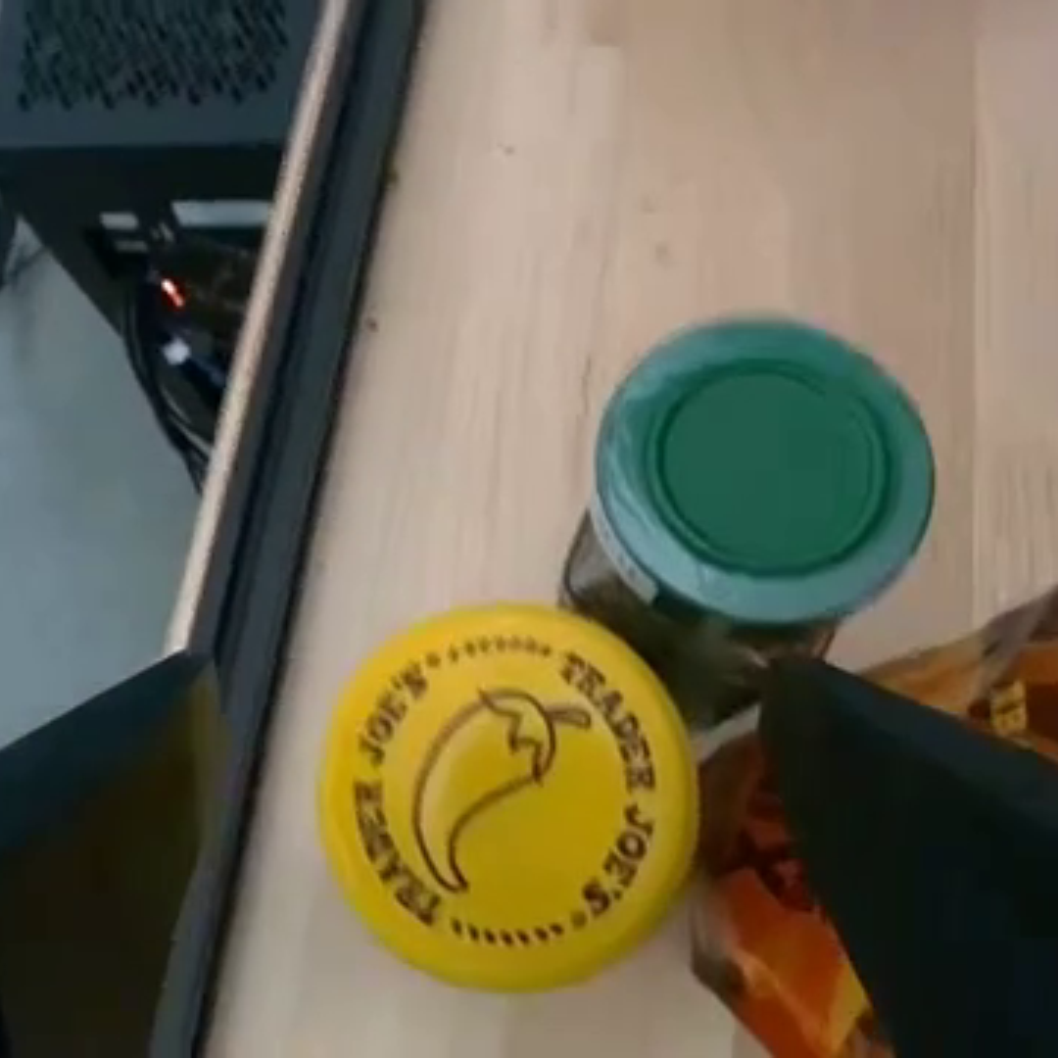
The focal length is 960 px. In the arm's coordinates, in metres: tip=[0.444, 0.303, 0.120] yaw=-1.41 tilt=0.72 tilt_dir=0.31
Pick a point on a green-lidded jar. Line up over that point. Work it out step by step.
Green-lidded jar: at (765, 483)
Where the gripper would land: (502, 720)
Gap right in the image ≈ 0.036 m
Gap up in the image ≈ 0.031 m
Image right, in the arm's axes = (cos(yaw), sin(yaw)) = (cos(-1.41), sin(-1.41)) = (0.160, -0.987)
Image up, in the arm's axes = (-sin(yaw), cos(yaw)) = (0.987, 0.160)
Move = gap right × image right + gap up × image up = 0.036 × (0.160, -0.987) + 0.031 × (0.987, 0.160) = (0.036, -0.031) m
New position = tip + move = (0.444, 0.303) + (0.036, -0.031) = (0.480, 0.272) m
Distance to move = √(0.036² + (-0.031)²) = 0.048 m
Lined up to begin with (within 0.02 m)? 0.048 ≥ 0.02, so no
